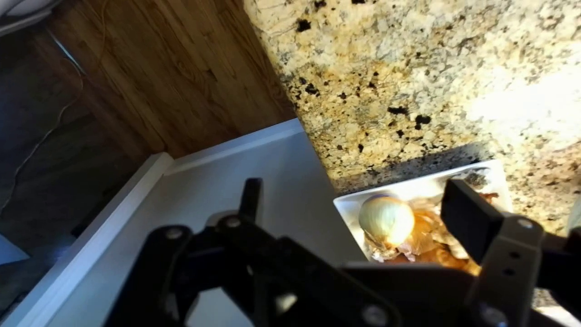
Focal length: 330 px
point (354, 202) camera range (feet) = 2
range to the grey wall at pixel (297, 195) (feet) = 4
point (73, 160) compared to point (445, 90), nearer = point (445, 90)
